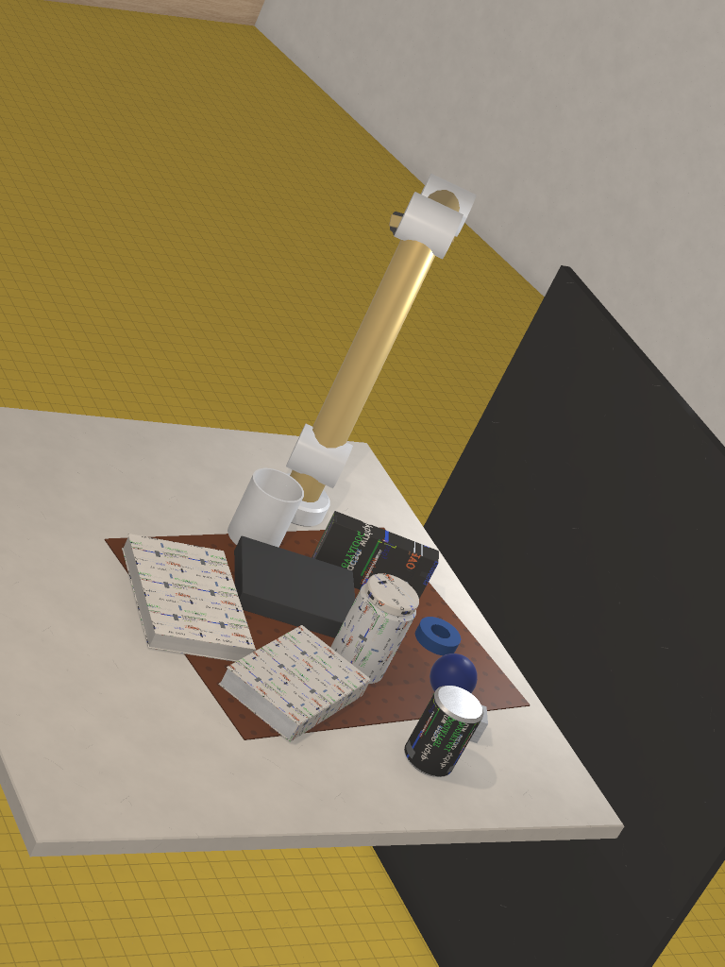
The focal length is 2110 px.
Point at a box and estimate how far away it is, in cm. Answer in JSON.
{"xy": [375, 552], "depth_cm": 317.4}
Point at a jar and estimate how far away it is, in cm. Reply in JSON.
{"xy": [377, 624], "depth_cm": 294.9}
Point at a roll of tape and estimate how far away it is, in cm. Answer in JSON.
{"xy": [441, 630], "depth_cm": 318.9}
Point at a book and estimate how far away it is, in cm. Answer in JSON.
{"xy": [187, 599], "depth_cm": 295.7}
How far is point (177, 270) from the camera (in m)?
5.45
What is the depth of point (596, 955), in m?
3.35
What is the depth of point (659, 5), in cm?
592.6
